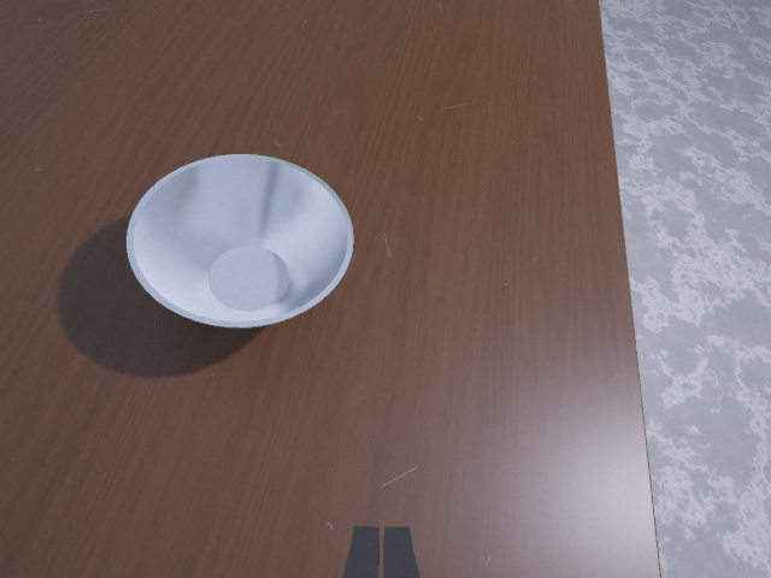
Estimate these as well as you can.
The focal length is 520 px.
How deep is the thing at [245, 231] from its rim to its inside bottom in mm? 38
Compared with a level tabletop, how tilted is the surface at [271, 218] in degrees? 52
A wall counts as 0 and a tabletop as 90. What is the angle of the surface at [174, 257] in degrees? 37
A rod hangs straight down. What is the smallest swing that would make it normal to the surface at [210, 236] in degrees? 51
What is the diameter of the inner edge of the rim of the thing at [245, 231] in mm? 96
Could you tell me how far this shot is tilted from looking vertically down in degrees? 34
